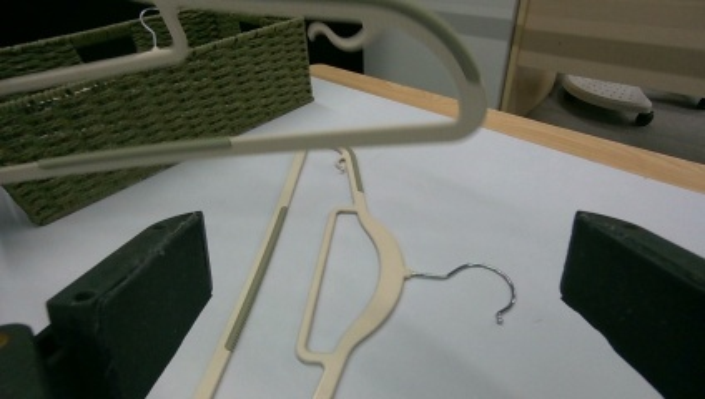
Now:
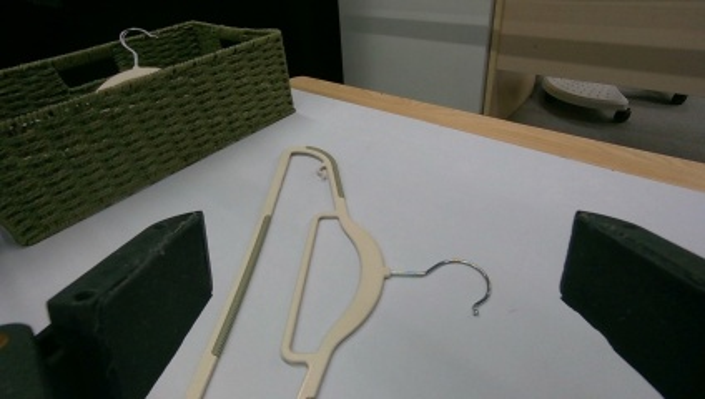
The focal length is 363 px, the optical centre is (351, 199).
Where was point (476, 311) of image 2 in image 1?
[500, 320]
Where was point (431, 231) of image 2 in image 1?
[453, 232]
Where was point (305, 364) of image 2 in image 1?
[320, 365]
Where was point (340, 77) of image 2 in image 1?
[360, 66]
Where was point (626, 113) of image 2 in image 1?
[648, 117]
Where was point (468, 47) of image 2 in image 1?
[490, 41]
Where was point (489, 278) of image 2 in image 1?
[514, 285]
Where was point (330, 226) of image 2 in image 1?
[348, 222]
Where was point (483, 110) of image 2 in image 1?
[500, 106]
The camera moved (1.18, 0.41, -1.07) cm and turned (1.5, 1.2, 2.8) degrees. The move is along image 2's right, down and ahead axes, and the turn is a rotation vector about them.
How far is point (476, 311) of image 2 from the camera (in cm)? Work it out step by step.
In image 1: (500, 320)
Lens distortion: small
With the camera's turn undone = (500, 320) rotated by (-1.5, -1.2, -2.8) degrees = (498, 322)
Parallax in x = 498 - 476 = 22 px
Pixels from centre = 498 - 351 = 147 px
Depth = (focal length · move right - pixels from centre · move ahead) / parallax = (363 · 1.18 - 147 · (-1.07)) / 22 = (428.34 - (-157.29)) / 22 = 585.63 / 22 = 26.6 cm
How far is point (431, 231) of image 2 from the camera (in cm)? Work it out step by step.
In image 1: (453, 232)
Lens distortion: small
With the camera's turn undone = (453, 232) rotated by (-1.5, -1.2, -2.8) degrees = (447, 237)
Parallax in x = 447 - 431 = 16 px
Pixels from centre = 447 - 351 = 96 px
Depth = (focal length · move right - pixels from centre · move ahead) / parallax = (363 · 1.18 - 96 · (-1.07)) / 16 = (428.34 - (-102.72)) / 16 = 531.06 / 16 = 33.2 cm
